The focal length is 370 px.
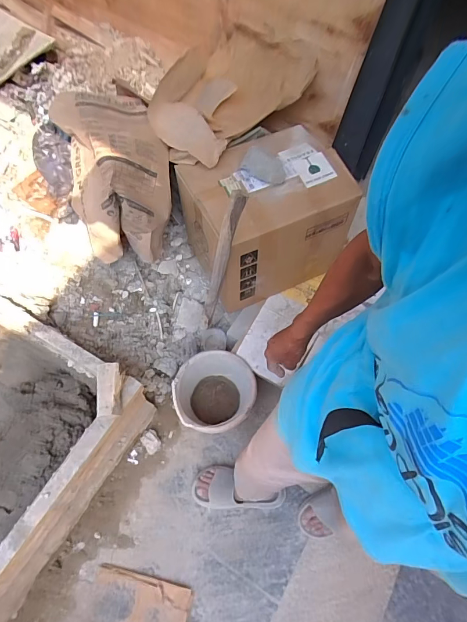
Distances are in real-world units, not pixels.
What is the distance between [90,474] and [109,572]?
0.868 feet

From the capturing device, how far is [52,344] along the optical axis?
3.397 ft

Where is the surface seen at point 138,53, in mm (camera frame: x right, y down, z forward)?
(-378, -1029, 1478)

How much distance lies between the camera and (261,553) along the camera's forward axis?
107.2 cm

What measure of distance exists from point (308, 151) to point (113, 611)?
138.8 cm

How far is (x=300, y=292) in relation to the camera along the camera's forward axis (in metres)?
1.311

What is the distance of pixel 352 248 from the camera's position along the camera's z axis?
1.577 feet

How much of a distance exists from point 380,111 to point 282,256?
658 millimetres

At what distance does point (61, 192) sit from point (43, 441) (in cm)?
76.1

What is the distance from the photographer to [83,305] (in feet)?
3.977

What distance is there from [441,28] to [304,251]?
0.784 meters

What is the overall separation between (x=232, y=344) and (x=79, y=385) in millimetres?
499

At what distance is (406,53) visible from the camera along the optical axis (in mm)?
1131

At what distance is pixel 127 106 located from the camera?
112.6 cm

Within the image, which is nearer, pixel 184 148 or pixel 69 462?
pixel 69 462

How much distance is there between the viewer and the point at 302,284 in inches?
51.45

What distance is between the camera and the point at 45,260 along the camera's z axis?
1195 mm

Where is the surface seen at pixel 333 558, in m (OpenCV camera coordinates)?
(0.289, 0.715, 1.070)

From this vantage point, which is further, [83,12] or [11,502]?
[83,12]

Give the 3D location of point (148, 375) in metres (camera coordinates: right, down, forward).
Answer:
(-0.290, 0.221, 1.275)

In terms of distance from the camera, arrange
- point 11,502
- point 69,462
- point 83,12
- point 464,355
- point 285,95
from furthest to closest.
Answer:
point 83,12, point 285,95, point 11,502, point 69,462, point 464,355

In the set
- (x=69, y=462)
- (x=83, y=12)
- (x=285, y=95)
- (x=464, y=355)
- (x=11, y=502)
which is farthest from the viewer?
(x=83, y=12)
